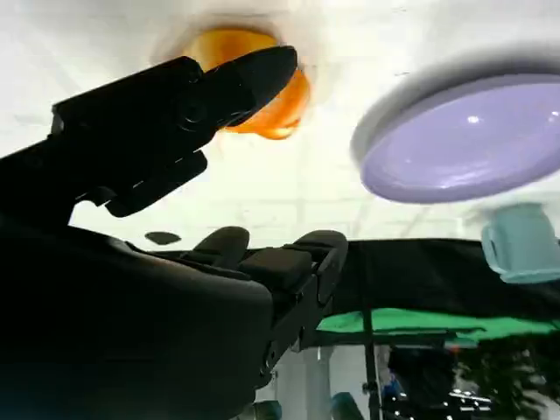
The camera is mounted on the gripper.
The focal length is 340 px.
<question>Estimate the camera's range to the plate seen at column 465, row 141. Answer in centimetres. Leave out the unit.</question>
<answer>31.9</answer>
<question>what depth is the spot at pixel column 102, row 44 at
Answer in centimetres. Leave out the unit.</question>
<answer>21.4</answer>
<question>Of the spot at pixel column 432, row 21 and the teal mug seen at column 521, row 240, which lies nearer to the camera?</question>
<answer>spot at pixel column 432, row 21</answer>
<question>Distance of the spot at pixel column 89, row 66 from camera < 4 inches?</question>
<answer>No</answer>
